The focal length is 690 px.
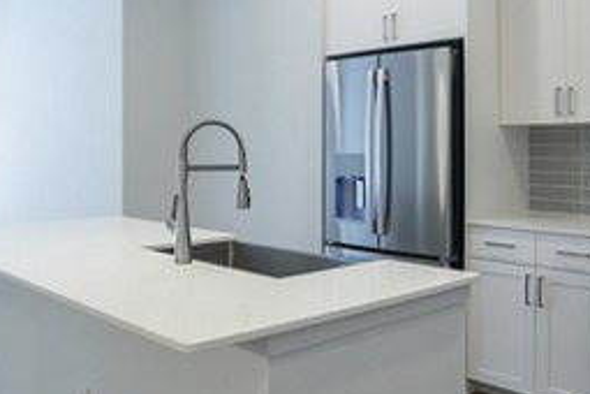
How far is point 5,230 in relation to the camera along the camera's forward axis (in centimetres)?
290

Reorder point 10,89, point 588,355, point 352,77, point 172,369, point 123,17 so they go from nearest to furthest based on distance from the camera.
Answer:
1. point 172,369
2. point 588,355
3. point 352,77
4. point 123,17
5. point 10,89

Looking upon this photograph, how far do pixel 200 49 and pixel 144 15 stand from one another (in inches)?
18.8

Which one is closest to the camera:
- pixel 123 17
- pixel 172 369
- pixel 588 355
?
pixel 172 369

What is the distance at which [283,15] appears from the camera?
4.32 meters

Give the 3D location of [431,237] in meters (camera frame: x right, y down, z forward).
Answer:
(0.67, 0.19, 3.58)

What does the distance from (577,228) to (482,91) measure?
31.9 inches

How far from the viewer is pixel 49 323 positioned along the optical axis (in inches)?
96.7

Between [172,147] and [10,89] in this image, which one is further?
[10,89]

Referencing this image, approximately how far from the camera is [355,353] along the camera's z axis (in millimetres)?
1817

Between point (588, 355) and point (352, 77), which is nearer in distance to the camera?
point (588, 355)

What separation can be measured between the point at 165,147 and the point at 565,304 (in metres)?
2.94

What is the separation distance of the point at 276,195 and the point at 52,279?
2596mm

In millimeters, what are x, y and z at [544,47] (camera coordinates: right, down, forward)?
(1237, -759, 3550)

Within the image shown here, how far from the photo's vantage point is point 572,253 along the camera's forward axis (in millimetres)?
3225

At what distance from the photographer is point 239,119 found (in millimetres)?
4711

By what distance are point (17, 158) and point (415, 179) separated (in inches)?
163

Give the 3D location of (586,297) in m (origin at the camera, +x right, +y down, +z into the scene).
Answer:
(1.26, 0.43, 3.20)

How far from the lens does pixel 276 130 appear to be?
14.6 feet

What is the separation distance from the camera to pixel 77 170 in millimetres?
5325

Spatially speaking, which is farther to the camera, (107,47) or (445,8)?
(107,47)

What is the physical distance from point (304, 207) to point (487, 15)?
1.52 meters

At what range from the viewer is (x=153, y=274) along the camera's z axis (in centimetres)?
207
